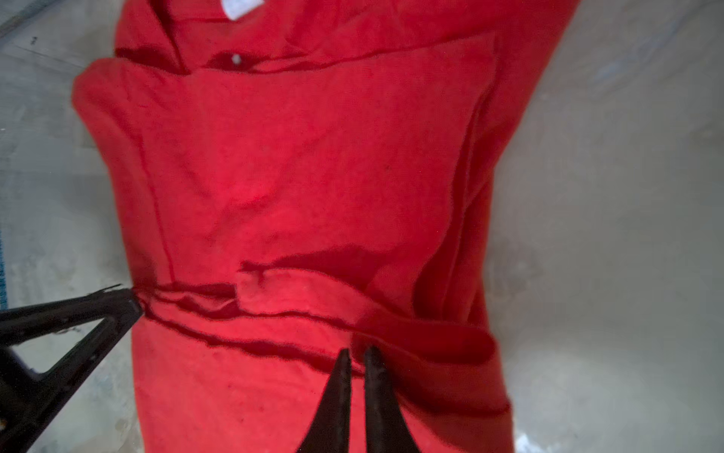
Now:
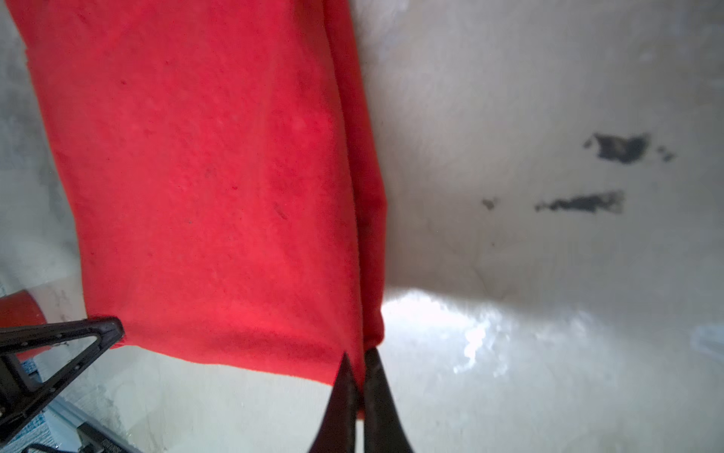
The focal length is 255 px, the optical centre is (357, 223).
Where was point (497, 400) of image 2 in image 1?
out of view
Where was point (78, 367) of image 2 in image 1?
moved
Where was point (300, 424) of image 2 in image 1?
out of view
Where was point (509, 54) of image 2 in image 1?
out of view
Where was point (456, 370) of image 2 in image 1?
out of view
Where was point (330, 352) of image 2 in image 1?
out of view
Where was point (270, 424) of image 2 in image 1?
out of view
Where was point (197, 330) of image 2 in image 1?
out of view
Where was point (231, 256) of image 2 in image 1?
out of view
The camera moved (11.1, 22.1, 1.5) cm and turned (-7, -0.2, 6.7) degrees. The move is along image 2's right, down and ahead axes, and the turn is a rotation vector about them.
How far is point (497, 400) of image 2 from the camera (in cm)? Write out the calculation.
In image 1: out of view, so can't triangulate
Depth by eye ≈ 11.5 cm
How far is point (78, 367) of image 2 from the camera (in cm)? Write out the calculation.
In image 1: it moved, so can't triangulate
Depth by eye ≈ 19.0 cm
